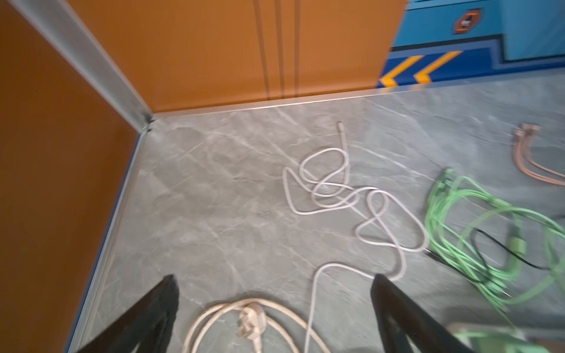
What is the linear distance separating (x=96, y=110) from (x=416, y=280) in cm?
64.4

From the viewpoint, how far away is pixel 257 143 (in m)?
0.434

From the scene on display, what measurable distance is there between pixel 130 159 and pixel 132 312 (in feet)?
1.590

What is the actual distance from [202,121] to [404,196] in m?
0.453

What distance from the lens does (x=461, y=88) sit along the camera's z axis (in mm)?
456

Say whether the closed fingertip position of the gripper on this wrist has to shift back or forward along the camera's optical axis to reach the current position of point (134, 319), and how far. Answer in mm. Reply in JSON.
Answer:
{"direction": "back", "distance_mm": 27}

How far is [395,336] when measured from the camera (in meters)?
0.081

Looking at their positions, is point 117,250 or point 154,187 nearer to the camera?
point 117,250

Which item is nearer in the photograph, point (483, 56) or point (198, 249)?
point (198, 249)

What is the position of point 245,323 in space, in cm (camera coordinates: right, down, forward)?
(-4.0, 18.9, 26.5)

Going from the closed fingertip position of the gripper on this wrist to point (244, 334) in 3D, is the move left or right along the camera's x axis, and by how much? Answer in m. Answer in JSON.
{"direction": "left", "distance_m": 0.041}

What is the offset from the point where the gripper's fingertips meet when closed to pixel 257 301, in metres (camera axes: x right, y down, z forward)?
(-0.025, 0.122, 0.190)

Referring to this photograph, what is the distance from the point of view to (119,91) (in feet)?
1.481

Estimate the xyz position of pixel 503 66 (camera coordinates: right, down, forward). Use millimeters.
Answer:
(549, -239, 476)

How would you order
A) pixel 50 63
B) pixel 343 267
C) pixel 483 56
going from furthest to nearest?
pixel 483 56 → pixel 50 63 → pixel 343 267

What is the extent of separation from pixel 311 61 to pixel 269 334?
1.585ft

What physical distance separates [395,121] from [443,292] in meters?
0.302

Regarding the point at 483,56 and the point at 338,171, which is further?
the point at 483,56

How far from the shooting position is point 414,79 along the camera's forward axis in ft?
1.626

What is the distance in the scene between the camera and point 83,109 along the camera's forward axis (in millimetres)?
379

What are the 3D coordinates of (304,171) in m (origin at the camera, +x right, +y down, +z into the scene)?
(0.056, -0.002, 0.391)

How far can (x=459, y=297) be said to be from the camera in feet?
0.906

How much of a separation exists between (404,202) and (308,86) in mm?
325

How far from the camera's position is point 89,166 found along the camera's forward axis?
36.9 centimetres

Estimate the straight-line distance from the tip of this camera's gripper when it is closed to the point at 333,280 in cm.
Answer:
24.7

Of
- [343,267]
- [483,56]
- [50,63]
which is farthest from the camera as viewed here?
[483,56]

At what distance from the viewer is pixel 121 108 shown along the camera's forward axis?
46.9cm
